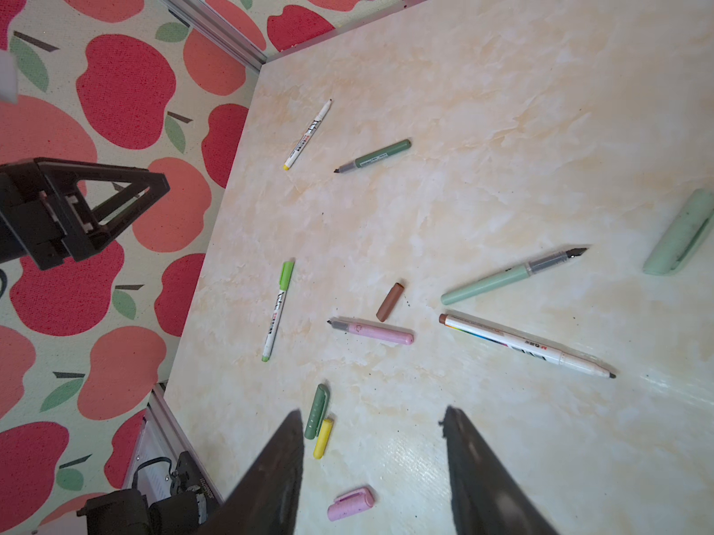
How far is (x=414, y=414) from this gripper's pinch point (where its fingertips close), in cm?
22.0

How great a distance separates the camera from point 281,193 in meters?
0.51

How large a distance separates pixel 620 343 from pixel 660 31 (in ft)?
0.74

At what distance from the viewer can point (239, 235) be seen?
0.58 meters

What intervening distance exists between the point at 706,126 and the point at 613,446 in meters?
0.21

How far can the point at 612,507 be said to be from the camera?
0.19 metres

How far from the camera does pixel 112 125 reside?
562 mm

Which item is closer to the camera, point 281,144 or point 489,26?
point 489,26

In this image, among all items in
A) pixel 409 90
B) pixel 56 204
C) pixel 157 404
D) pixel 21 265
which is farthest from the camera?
pixel 157 404

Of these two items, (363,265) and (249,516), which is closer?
(249,516)

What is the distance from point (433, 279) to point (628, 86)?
21.5 cm

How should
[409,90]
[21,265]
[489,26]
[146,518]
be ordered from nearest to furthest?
[489,26], [409,90], [146,518], [21,265]

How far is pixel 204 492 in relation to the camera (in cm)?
48.5

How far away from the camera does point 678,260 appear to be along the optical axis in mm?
182

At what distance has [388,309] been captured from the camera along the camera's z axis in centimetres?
32.2

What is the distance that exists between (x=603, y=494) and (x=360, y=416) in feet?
0.69

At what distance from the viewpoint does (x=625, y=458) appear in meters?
0.19

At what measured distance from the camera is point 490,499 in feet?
0.20

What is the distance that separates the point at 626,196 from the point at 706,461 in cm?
16.2

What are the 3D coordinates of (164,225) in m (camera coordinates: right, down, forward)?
(-0.401, -0.084, 0.650)

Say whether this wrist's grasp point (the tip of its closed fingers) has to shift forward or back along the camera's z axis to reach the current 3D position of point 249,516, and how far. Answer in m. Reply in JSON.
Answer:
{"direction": "back", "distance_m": 0.036}

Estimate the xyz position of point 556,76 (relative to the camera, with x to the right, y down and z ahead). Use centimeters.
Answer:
(18.1, -16.2, 25.4)

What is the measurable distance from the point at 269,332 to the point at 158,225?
381 millimetres

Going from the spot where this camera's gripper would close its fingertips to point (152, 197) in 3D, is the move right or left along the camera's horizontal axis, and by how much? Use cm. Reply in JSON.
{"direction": "left", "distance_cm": 18.7}

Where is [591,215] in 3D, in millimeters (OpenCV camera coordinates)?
(183, -39, 222)

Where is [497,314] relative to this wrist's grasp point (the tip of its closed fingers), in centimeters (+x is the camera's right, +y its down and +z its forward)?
(11.9, -0.9, 15.9)

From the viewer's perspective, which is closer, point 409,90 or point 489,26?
point 489,26
